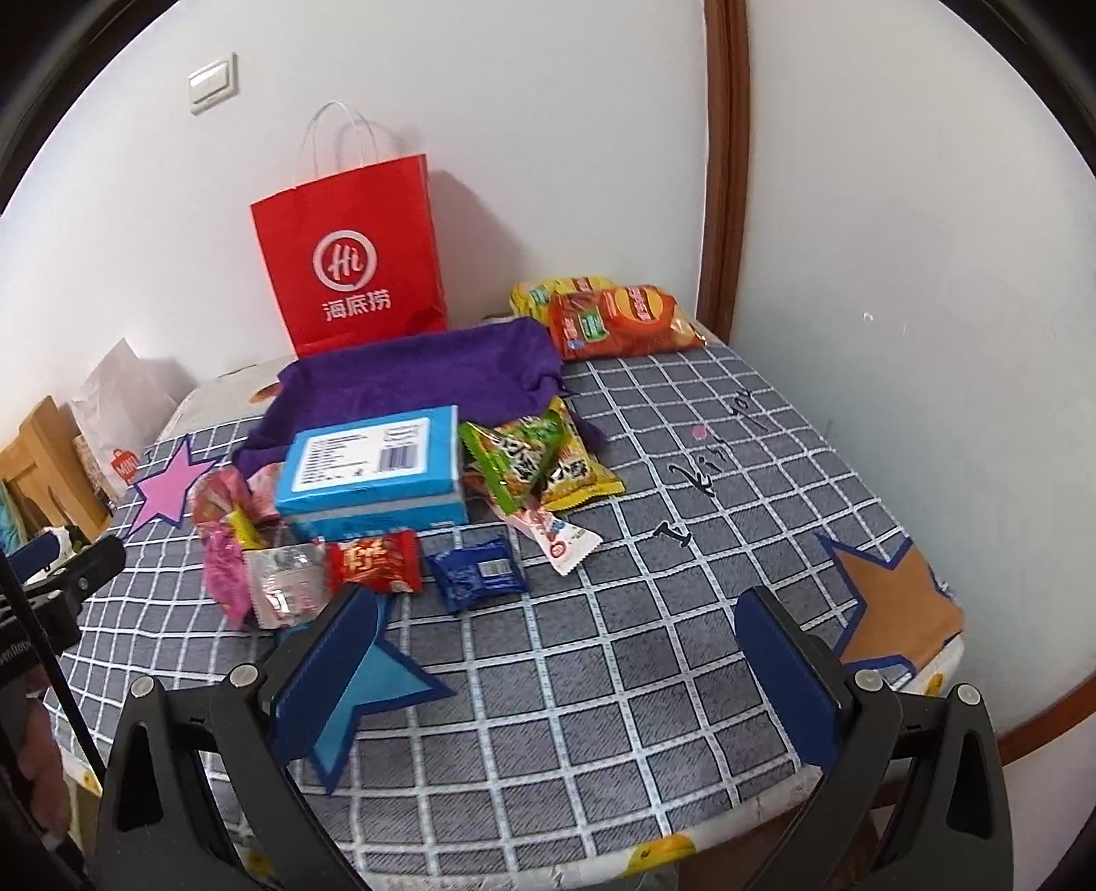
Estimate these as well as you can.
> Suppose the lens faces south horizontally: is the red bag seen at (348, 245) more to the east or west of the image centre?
East.
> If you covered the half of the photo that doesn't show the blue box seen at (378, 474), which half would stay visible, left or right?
Left.
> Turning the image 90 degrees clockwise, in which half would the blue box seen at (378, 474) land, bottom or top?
Top.
